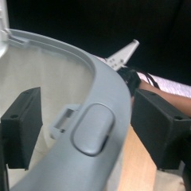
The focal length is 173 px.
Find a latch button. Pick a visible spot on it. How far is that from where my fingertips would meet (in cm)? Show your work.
Where the fingertips would meet: pixel (86, 107), depth ≈ 11.4 cm
Latch button: pixel (93, 129), depth ≈ 11.1 cm
Forward = object depth - fingertip depth = 11.1 - 11.4 = -0.3 cm
Right of the fingertips ≈ 0.4 cm
Down from the fingertips ≈ 1.4 cm
Distance = √(forward² + right² + down²) = √((-0.3)² + 0.4² + 1.4²) = 1.5 cm
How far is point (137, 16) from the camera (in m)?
1.073
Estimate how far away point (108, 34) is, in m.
1.195
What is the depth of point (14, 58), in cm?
22.9
